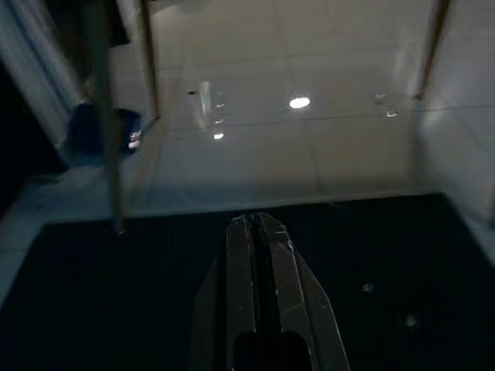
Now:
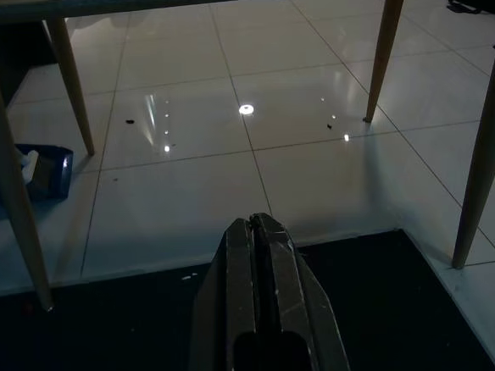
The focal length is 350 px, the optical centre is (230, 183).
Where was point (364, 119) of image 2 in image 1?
[415, 97]
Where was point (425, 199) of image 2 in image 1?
[470, 169]
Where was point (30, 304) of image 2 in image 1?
[106, 229]
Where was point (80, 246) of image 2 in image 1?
[147, 189]
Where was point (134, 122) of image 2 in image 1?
[195, 93]
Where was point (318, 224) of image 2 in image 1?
[360, 184]
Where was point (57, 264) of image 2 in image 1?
[128, 201]
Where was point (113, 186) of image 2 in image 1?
[176, 144]
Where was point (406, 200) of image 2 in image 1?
[449, 168]
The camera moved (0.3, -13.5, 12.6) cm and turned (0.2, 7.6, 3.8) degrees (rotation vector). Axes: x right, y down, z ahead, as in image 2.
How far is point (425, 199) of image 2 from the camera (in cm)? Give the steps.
Match in image 1: (470, 169)
Lens distortion: small
Without the rotation = (470, 169) rotated by (-0.2, -7.6, -3.8) degrees = (406, 158)
Disparity in y = 158 - 199 = -41 px
Pixels from centre = 158 - 183 = -25 px
Depth = (focal length × move down - pixels from centre × move ahead) / disparity = (350 × (-13.5) - (-25) × 12.6) / (-41) = (-4725 - (-315)) / (-41) = -4410 / (-41) = 107.6 cm
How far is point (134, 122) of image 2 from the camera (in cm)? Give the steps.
Match in image 1: (195, 93)
Lens distortion: small
Without the rotation = (195, 93) rotated by (-0.2, -7.6, -3.8) degrees = (141, 96)
Disparity in y = 96 - 122 = -26 px
Pixels from centre = 96 - 183 = -87 px
Depth = (focal length × move down - pixels from centre × move ahead) / disparity = (350 × (-13.5) - (-87) × 12.6) / (-26) = (-4725 - (-1096.2)) / (-26) = -3628.8 / (-26) = 139.6 cm
